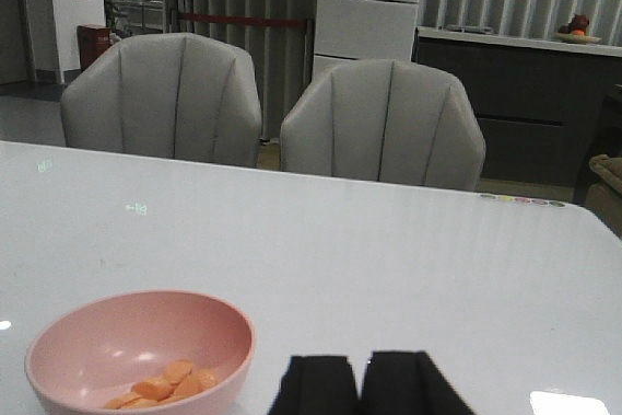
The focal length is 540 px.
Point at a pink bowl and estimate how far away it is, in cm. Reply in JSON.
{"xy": [120, 341], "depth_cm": 39.1}
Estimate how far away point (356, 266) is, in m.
0.602
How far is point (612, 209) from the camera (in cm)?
136.1
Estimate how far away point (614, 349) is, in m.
0.494
